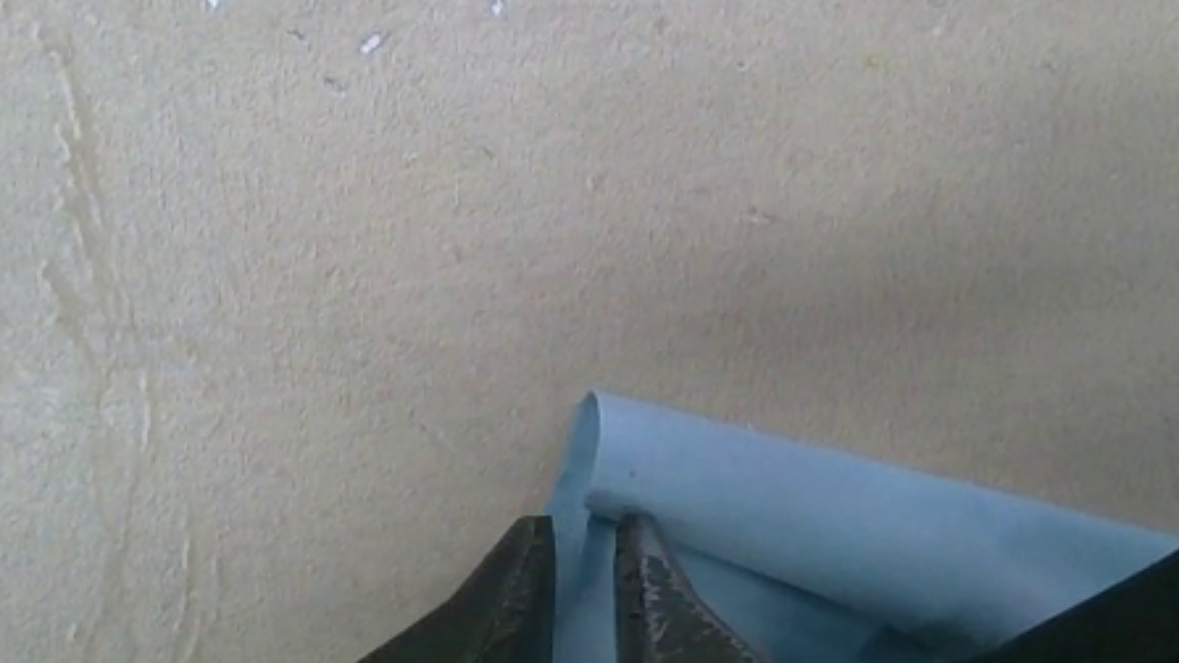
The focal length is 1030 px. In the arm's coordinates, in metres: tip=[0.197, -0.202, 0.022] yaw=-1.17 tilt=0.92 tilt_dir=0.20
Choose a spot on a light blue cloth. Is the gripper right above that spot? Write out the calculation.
Light blue cloth: at (859, 569)
Spot straight below the gripper: (579, 536)
Error right in the image ≈ 0.042 m
Error up in the image ≈ -0.006 m
Image right, in the arm's axes = (cos(yaw), sin(yaw)) = (cos(-1.17), sin(-1.17)) = (0.390, -0.921)
Image up, in the arm's axes = (-sin(yaw), cos(yaw)) = (0.921, 0.390)
Move = error right × image right + error up × image up = 0.042 × (0.390, -0.921) + (-0.006) × (0.921, 0.390) = (0.011, -0.041) m
Target = tip + move = (0.197, -0.202) + (0.011, -0.041) = (0.208, -0.243) m
Distance to move = √(0.011² + (-0.041)²) = 0.042 m
Lined up (within 0.02 m)? 0.042 ≥ 0.02, so no
